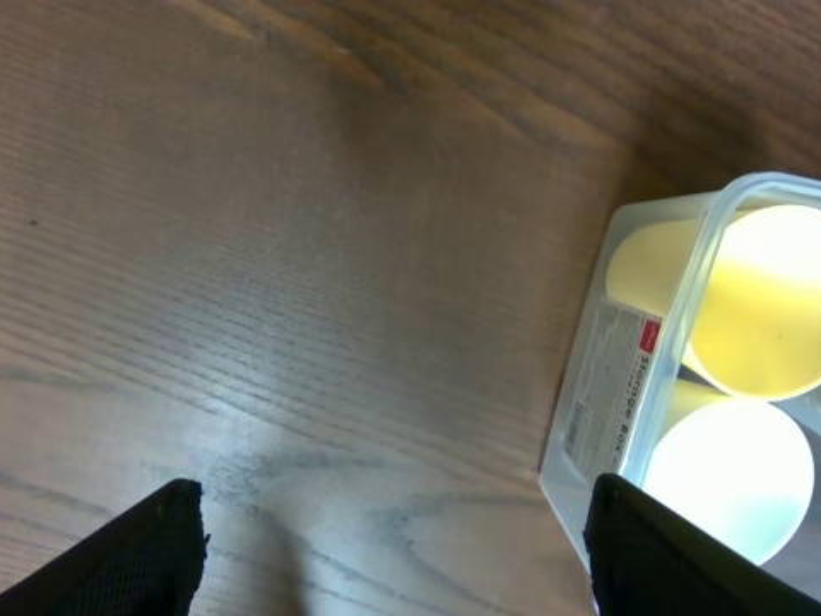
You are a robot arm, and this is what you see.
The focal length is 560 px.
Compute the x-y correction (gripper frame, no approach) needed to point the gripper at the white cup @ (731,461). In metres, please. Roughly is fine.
The in-plane displacement from the gripper axis to the white cup @ (731,461) amounts to 0.14 metres right and 0.08 metres down.

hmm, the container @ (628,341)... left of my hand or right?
Hmm, right.

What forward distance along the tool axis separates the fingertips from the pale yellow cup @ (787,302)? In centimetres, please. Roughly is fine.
That'd be 14 centimetres.

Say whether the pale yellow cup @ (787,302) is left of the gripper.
no

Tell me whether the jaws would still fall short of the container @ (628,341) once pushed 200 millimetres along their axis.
no

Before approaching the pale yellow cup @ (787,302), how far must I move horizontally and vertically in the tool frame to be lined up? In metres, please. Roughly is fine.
Shift 0.17 metres right and 0.03 metres down.

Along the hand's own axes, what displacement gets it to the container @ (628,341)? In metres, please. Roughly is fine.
The gripper should go 0.10 metres right, 0.04 metres down and 0.13 metres forward.

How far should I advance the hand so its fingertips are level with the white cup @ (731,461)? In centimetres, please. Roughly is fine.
10 centimetres or so.

